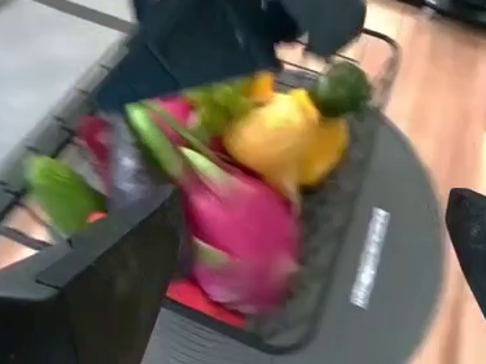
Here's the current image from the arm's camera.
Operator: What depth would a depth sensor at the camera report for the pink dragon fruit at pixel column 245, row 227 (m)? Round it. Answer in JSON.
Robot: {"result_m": 0.29}
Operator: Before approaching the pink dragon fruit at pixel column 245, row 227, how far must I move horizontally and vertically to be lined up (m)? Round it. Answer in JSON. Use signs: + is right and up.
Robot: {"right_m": -0.04, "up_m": -0.10}
